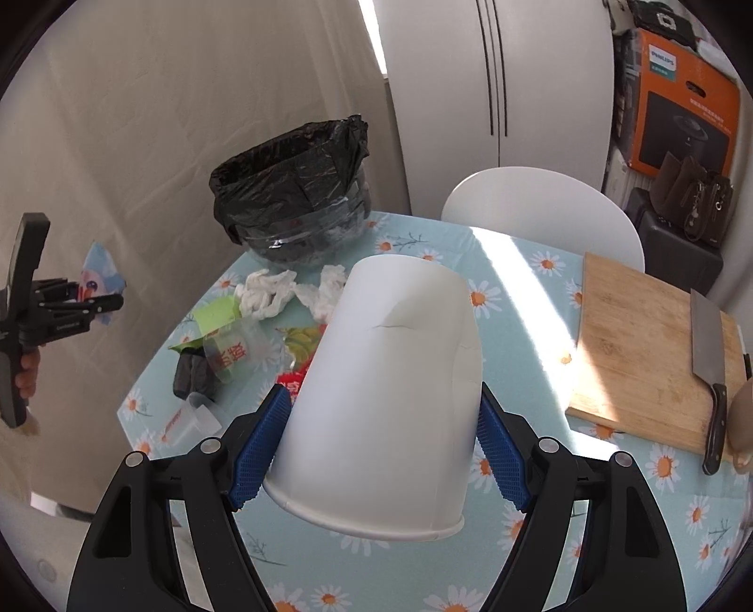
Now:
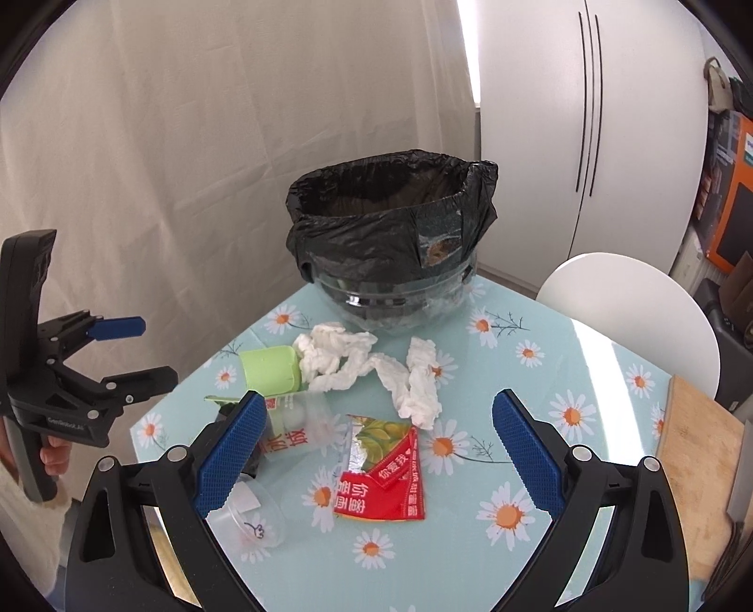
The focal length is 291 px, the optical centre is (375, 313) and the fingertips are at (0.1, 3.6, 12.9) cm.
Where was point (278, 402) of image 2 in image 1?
[220, 330]
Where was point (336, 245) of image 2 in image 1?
[245, 201]
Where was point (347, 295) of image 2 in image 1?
[267, 242]
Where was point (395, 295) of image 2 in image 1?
[303, 235]
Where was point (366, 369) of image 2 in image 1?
[288, 293]
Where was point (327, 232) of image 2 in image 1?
[236, 193]
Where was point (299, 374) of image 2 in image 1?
[239, 314]
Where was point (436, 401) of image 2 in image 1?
[342, 301]
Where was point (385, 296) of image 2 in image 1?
[295, 238]
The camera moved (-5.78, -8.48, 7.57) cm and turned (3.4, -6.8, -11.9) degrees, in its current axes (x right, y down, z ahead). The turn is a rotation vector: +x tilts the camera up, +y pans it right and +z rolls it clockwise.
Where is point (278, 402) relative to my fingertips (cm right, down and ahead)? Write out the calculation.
In image 1: (220, 330)
Lens distortion: too large to triangulate
Depth by eye: about 26.5 cm
Right of the camera: about -9.6 cm
Down from the camera: about 8.7 cm
From the fingertips = (right, down, depth) - fingertips = (-9.6, 8.7, 26.5) - (0.1, 3.6, 12.9) = (-9.7, 5.1, 13.6) cm
Between the fingers? no
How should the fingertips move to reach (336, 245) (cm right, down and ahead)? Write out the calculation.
In image 1: (245, 201)
Lens distortion: too large to triangulate
Depth by eye: about 27.0 cm
Right of the camera: about -3.7 cm
Down from the camera: about -6.5 cm
From the fingertips = (right, down, depth) - fingertips = (-3.7, -6.5, 27.0) - (0.1, 3.6, 12.9) = (-3.8, -10.1, 14.1) cm
Between the fingers? no
